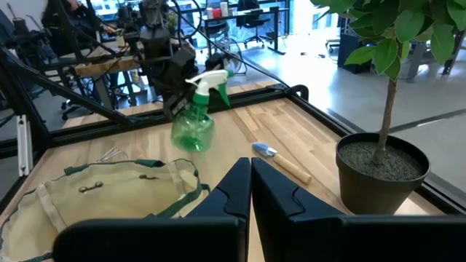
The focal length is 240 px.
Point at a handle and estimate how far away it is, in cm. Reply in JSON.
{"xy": [280, 160], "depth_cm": 49.2}
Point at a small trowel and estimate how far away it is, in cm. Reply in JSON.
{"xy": [267, 151], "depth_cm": 52.3}
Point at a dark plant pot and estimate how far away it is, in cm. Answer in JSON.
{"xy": [373, 196], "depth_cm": 32.9}
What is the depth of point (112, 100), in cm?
173.7
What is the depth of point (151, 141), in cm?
63.0
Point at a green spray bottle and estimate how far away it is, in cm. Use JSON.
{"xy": [193, 123], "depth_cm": 48.1}
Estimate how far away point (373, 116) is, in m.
2.227
